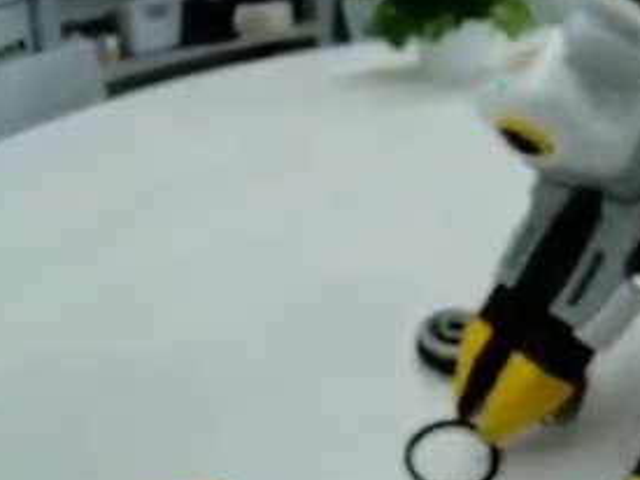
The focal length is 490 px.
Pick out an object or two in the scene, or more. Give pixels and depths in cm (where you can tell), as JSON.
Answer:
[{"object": "metal wheel", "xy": [443, 343], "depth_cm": 26.3}, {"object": "rubber ring", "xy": [413, 460]}]

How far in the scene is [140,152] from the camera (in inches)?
26.82

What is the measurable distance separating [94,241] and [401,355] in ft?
1.071

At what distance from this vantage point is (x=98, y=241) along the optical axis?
0.450 meters

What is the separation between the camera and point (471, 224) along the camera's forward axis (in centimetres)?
41.2

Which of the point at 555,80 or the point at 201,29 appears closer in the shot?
the point at 555,80

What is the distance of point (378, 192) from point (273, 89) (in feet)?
1.847

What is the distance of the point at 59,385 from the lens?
0.282 meters

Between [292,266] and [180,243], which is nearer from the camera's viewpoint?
[292,266]

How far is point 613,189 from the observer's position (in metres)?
0.178

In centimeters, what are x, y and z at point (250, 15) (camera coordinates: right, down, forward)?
(-40.8, -117.7, 241.8)

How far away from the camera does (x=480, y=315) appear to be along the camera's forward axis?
24.3cm

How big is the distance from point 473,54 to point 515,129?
0.791 metres

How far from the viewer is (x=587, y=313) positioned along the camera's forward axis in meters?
0.176

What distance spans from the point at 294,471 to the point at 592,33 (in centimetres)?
22.8

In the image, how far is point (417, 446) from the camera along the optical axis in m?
0.224

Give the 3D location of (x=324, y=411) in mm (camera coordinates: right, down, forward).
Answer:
(0, 90, 251)

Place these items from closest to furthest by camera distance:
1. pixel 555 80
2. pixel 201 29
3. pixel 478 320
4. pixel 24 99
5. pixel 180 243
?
pixel 555 80 < pixel 478 320 < pixel 180 243 < pixel 24 99 < pixel 201 29
